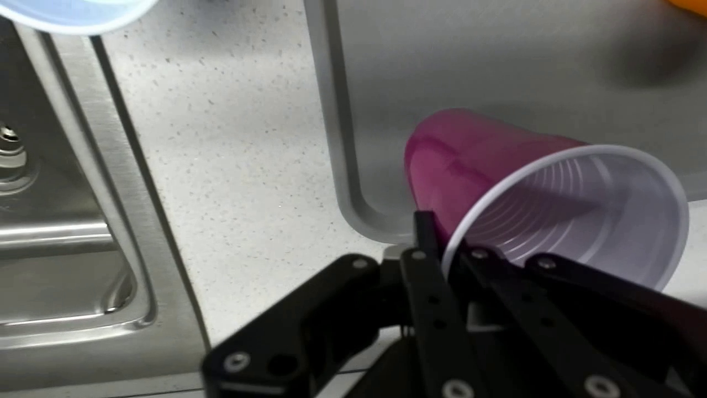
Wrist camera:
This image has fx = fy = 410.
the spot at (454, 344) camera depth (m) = 0.08
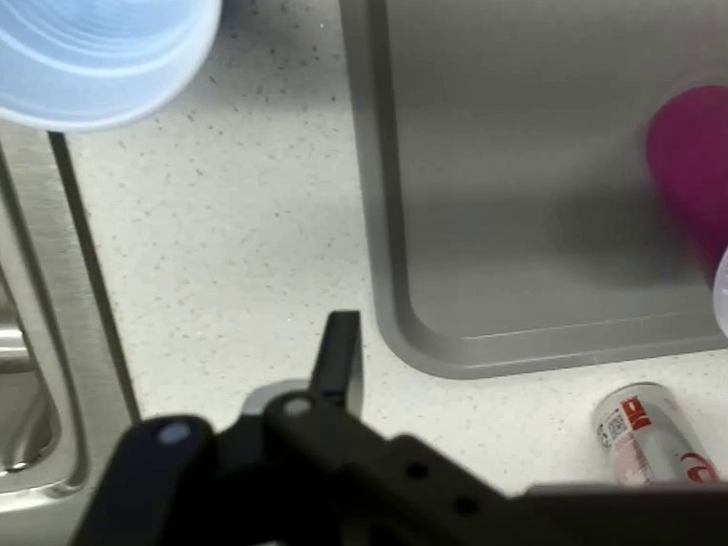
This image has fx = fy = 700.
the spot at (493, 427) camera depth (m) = 0.46
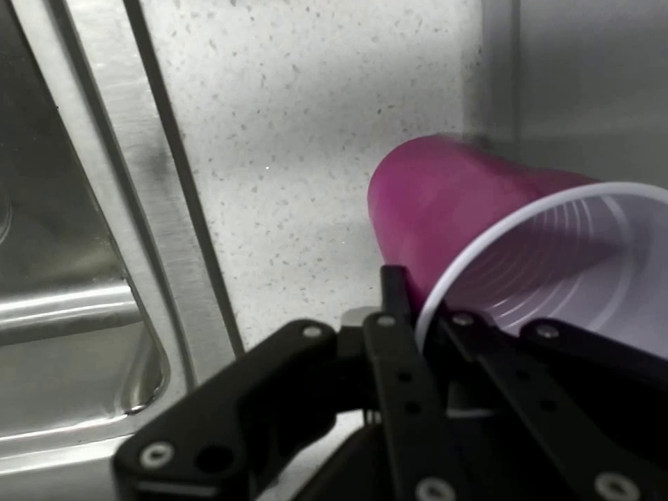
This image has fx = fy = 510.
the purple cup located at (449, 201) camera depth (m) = 0.16
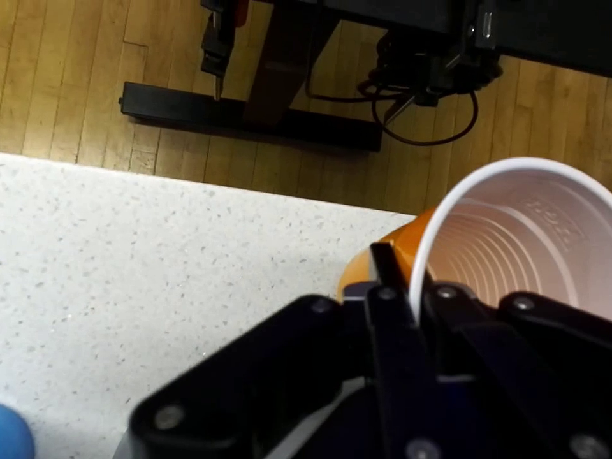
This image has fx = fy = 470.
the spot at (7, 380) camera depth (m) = 0.27
